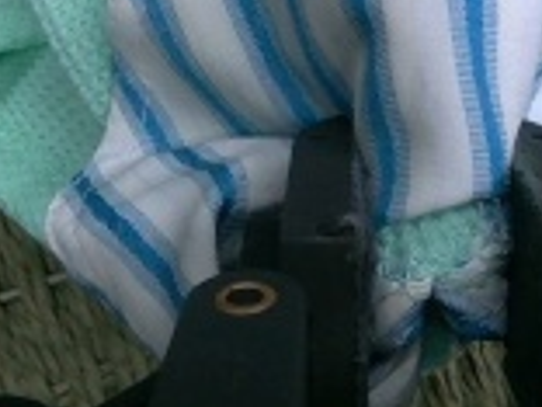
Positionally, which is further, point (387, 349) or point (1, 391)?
point (1, 391)

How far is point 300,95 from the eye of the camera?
0.337ft

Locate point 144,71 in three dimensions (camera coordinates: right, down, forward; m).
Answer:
(-0.018, -0.019, 0.110)

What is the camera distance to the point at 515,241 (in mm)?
87

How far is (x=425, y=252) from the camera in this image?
0.298 ft

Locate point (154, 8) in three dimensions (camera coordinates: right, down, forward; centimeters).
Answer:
(-1.5, -2.6, 10.1)

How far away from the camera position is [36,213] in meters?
0.133

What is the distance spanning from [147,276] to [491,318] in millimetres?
45

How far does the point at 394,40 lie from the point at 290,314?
3.4cm

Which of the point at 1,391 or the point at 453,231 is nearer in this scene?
the point at 453,231

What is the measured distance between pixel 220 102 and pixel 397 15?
3.3 cm

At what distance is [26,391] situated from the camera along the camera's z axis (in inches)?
7.08

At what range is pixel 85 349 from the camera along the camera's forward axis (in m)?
0.182

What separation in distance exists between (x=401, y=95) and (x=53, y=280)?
0.123 m

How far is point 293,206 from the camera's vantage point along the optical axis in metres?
0.083

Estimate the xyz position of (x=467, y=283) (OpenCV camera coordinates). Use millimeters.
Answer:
(24, 10, 91)

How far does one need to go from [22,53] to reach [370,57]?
2.96 inches

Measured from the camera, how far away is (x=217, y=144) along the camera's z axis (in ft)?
0.364

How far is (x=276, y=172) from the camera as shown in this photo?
10.3cm
